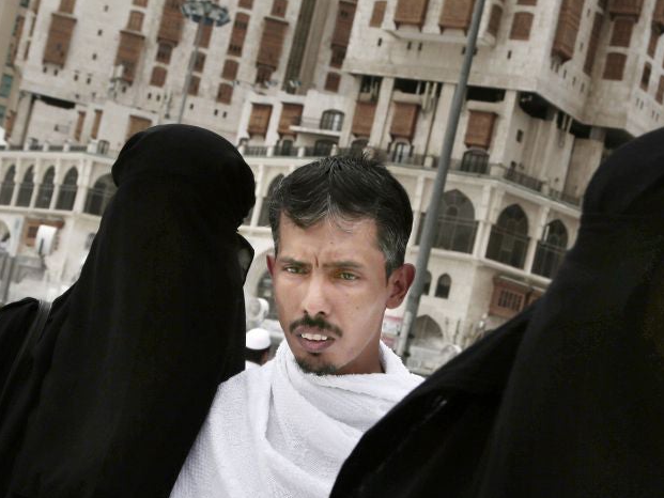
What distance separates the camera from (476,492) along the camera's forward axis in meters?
1.50

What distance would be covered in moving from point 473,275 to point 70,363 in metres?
46.1

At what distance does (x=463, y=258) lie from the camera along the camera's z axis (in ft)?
159

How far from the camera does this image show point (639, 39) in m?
50.2

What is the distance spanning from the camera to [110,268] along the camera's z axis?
89.8 inches

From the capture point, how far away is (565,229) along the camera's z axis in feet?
168

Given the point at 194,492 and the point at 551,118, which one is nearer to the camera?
the point at 194,492

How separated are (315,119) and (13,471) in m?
55.9

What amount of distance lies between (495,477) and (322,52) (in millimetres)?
72259

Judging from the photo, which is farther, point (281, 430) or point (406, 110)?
point (406, 110)

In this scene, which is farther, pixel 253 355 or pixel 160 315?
pixel 253 355

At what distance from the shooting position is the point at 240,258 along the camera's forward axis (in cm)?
243

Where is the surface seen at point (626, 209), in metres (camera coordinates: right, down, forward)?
(0.28, -0.04, 1.40)

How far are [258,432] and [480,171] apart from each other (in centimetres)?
4733

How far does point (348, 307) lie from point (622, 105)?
1941 inches

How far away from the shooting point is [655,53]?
5142cm

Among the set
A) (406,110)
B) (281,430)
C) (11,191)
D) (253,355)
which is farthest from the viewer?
(11,191)

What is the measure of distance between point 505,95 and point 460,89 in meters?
31.9

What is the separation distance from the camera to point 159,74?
70976 millimetres

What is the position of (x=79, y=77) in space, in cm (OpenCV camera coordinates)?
(-1176, -800, 6994)

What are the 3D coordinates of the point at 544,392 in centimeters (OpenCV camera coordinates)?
(20, 13, 139)

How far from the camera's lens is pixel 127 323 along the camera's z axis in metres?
2.23

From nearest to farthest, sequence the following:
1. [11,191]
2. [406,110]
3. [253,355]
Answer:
[253,355] → [406,110] → [11,191]
